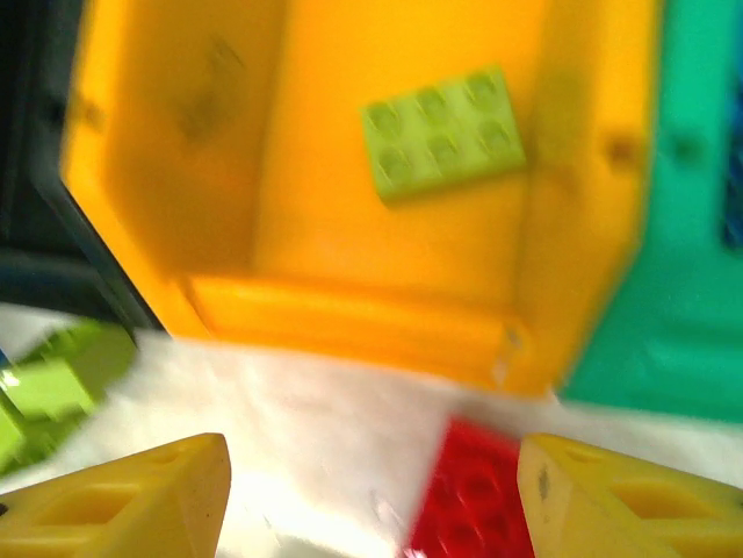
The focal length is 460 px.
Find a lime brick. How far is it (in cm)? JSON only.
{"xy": [447, 130], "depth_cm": 14.5}
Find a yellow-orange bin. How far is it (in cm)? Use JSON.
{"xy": [348, 314], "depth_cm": 12.7}
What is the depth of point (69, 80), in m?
0.105
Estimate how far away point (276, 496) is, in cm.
17.6
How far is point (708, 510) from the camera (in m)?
0.062
